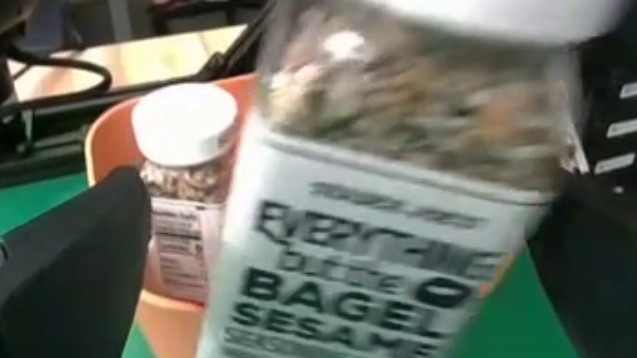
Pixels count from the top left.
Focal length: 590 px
Operator: distance left right from fingers to the jar (cm)? Roughly is fine. Digits only. Use signs: + is right.
Robot: 1
Operator: The jar — depth (cm)? Roughly is fine. Digits only.
Robot: 8
